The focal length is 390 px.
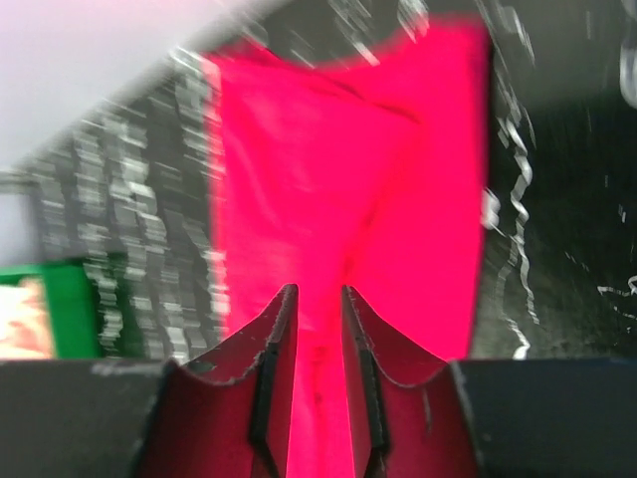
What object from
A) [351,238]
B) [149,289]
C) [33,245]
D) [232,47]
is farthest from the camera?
[33,245]

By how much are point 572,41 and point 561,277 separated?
0.12 metres

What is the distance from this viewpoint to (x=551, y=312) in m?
0.21

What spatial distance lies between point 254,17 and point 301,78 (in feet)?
0.24

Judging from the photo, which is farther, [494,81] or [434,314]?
[434,314]

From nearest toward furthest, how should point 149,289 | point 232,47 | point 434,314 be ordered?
point 434,314
point 232,47
point 149,289

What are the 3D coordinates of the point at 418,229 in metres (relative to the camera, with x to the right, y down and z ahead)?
(0.060, -0.009, 0.242)

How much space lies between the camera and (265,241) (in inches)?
12.54

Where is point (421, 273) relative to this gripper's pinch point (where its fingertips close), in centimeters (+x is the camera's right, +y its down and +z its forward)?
(6.4, -0.1, 9.5)

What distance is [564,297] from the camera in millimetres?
206

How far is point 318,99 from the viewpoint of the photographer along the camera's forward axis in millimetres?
270

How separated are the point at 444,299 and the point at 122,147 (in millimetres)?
397

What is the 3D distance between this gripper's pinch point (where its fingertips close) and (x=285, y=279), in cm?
16.1

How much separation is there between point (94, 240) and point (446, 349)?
19.09 inches

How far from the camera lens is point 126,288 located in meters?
0.49

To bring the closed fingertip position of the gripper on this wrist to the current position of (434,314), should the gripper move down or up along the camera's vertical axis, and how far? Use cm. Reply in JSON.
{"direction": "down", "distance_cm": 2.5}

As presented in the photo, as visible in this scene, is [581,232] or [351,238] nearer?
[581,232]

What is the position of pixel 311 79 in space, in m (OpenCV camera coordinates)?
(-0.008, -0.116, 0.275)

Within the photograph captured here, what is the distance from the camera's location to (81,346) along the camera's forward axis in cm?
54.9

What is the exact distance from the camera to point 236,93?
0.32m

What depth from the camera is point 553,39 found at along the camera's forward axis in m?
0.19

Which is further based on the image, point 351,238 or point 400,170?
point 351,238

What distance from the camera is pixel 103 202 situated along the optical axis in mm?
496

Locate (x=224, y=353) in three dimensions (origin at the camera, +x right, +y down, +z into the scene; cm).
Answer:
(-2.1, 2.4, 8.4)

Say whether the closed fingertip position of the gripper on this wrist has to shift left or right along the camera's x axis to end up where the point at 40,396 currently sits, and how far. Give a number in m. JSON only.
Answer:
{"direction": "left", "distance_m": 0.022}

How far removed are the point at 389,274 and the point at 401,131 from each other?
0.09 m

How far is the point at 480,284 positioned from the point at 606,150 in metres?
0.09
